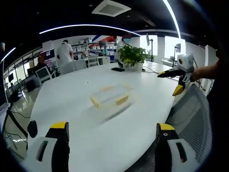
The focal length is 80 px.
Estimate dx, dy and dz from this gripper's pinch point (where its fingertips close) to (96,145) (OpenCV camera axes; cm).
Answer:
(-4.9, 12.4, 5.4)

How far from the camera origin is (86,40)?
497.1cm

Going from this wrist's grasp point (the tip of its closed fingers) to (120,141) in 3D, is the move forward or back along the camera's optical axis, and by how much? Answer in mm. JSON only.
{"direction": "forward", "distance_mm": 68}

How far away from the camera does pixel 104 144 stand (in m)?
0.186

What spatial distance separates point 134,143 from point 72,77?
0.824 metres

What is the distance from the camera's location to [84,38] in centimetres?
481.8

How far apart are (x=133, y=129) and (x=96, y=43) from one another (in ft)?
21.201

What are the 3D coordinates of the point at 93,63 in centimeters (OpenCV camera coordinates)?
(-87.3, -112.0, 312.6)

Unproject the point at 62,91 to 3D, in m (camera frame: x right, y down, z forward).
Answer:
(-0.376, 0.024, 0.476)

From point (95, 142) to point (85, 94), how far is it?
307 mm

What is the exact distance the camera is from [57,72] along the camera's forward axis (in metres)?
2.116

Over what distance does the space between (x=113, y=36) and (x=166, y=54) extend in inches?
189.97

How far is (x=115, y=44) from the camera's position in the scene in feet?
19.769

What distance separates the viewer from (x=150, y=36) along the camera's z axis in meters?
4.507

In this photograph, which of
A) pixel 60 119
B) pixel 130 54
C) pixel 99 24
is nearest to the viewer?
pixel 60 119

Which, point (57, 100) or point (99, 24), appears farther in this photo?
point (99, 24)

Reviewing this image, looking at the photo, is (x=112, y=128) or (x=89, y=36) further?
(x=89, y=36)

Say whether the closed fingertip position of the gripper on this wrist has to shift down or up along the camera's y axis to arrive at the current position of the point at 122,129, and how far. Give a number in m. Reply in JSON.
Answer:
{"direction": "down", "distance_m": 0.091}

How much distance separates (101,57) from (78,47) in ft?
10.142

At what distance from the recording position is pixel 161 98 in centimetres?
37.2

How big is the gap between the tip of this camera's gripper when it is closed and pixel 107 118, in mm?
172

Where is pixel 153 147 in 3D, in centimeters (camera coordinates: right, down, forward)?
(12.9, 18.8, 15.8)

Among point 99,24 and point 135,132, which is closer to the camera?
point 135,132

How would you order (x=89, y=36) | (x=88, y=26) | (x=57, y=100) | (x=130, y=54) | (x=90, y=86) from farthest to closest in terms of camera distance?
(x=89, y=36)
(x=88, y=26)
(x=130, y=54)
(x=90, y=86)
(x=57, y=100)

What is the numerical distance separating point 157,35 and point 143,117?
6614 mm

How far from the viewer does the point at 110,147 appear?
0.175 meters

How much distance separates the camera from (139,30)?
4.504m
